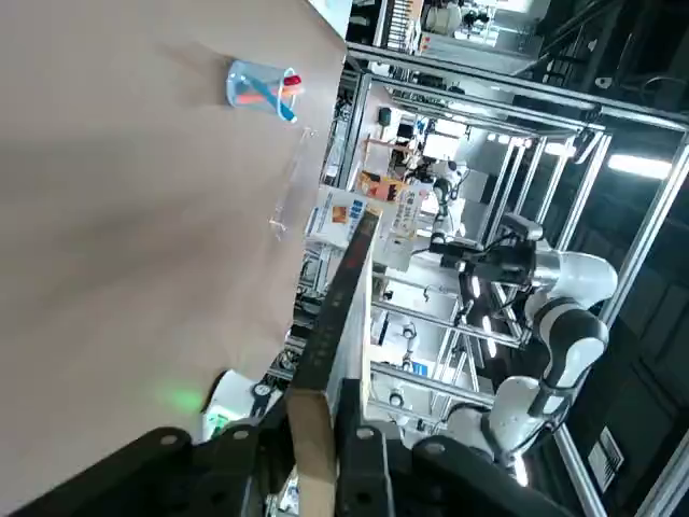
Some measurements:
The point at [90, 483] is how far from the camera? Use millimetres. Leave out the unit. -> 89
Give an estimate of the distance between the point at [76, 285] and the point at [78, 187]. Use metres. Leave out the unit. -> 0.123
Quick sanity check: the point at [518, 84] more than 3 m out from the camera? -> No
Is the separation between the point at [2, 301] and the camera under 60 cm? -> Yes
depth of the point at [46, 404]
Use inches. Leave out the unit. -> 20.1
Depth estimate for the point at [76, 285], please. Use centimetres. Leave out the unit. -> 50.8
